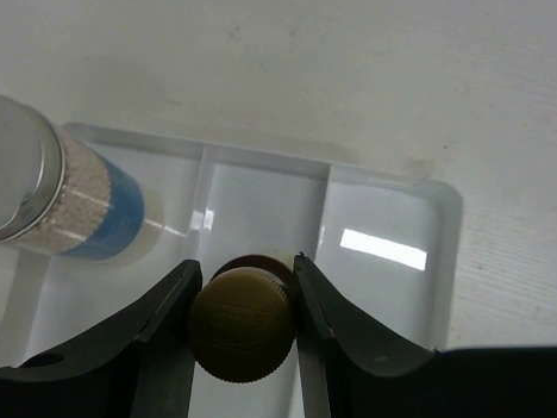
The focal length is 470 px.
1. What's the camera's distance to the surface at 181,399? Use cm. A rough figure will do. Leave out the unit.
11
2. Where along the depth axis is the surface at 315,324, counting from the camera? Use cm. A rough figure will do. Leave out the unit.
9
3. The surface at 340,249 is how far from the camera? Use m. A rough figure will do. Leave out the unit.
0.31
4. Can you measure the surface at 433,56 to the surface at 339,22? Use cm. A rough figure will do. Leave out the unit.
7
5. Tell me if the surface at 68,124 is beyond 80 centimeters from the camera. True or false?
false
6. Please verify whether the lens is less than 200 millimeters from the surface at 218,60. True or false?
false
